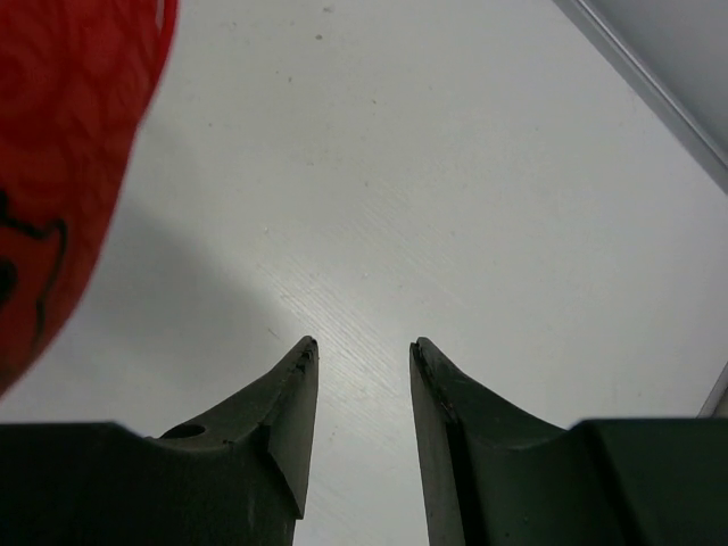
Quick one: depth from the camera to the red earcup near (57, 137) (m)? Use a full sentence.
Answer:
The estimated depth of the red earcup near (57, 137) from the camera is 0.058m.
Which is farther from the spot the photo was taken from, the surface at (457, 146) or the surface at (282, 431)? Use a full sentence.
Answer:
Depth comparison of the surface at (457, 146) and the surface at (282, 431): the farther is the surface at (457, 146).
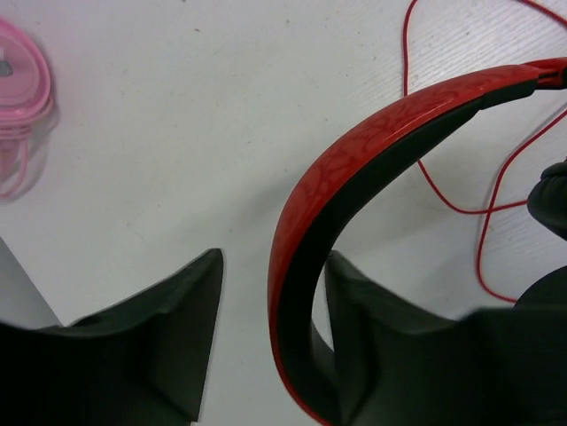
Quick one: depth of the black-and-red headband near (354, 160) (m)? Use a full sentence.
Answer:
The estimated depth of the black-and-red headband near (354, 160) from the camera is 0.097m.
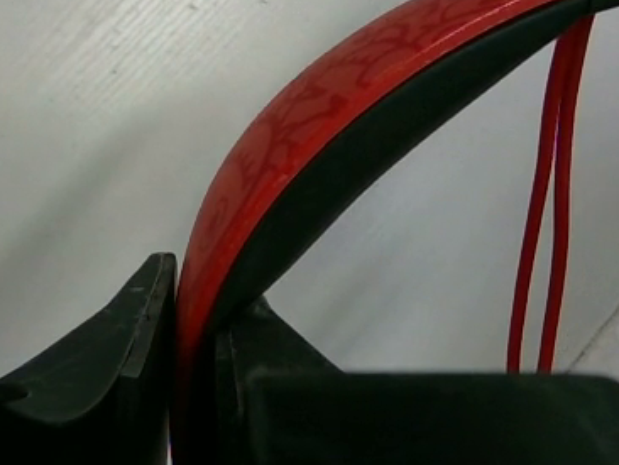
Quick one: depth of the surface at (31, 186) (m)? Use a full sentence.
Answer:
The estimated depth of the surface at (31, 186) from the camera is 0.343m.
